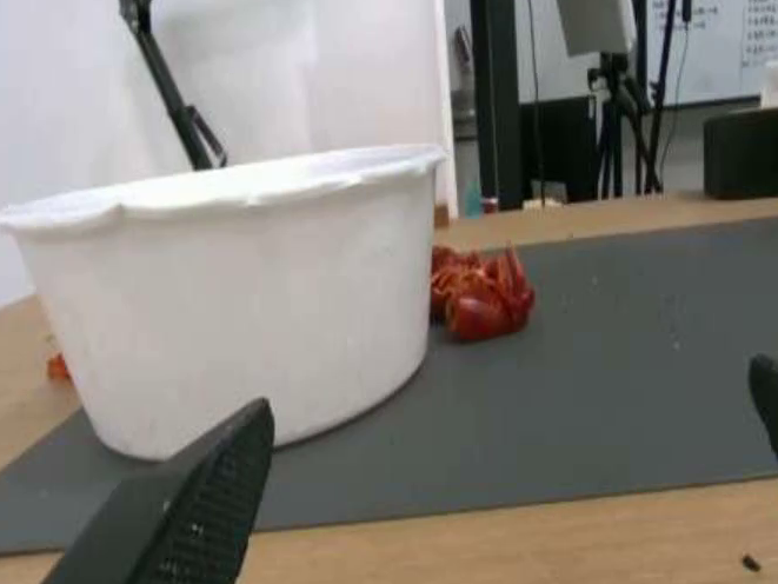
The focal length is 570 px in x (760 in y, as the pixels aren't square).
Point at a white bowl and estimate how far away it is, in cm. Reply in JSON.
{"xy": [237, 294], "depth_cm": 23.3}
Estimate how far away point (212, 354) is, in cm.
24.2
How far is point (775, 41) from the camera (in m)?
2.481
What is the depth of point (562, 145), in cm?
264.6
